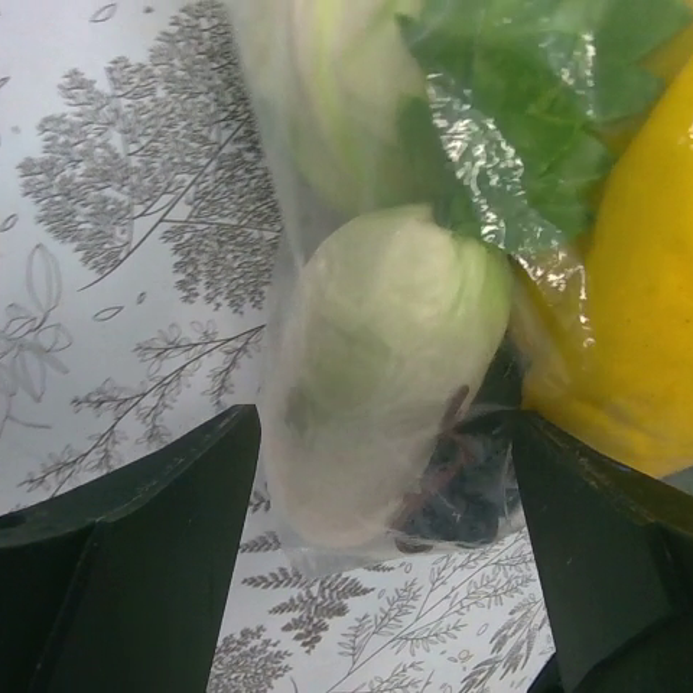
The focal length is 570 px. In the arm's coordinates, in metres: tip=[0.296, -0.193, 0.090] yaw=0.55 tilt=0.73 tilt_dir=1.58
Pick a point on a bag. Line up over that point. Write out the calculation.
Bag: at (571, 210)
Spot straight below the gripper: (383, 420)
Offset right in the picture ≈ 0.023 m
Offset up in the picture ≈ 0.055 m
Picture right, in the arm's axes = (cos(yaw), sin(yaw)) = (cos(0.55), sin(0.55)) = (0.853, 0.523)
Picture up, in the arm's axes = (-sin(yaw), cos(yaw)) = (-0.523, 0.853)
Move = offset right × picture right + offset up × picture up = 0.023 × (0.853, 0.523) + 0.055 × (-0.523, 0.853) = (-0.009, 0.059) m
Target = tip + move = (0.296, -0.193) + (-0.009, 0.059) = (0.287, -0.134) m
Length of the move = √((-0.009)² + 0.059²) = 0.060 m
Lined up already (within 0.02 m)? 0.060 ≥ 0.02, so no
